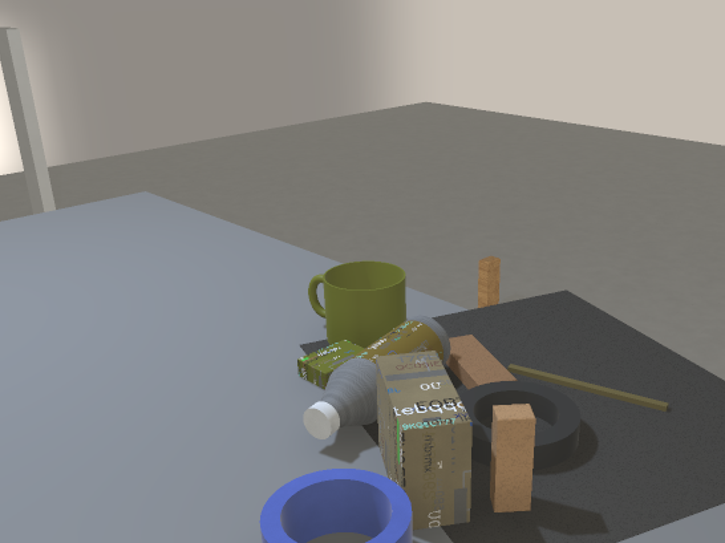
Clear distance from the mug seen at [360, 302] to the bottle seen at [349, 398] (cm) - 3.0 cm
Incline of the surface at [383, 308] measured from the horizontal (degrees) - 90°
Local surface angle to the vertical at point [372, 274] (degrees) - 0°
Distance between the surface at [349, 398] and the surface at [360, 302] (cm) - 17.2 cm
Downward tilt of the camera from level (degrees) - 21°
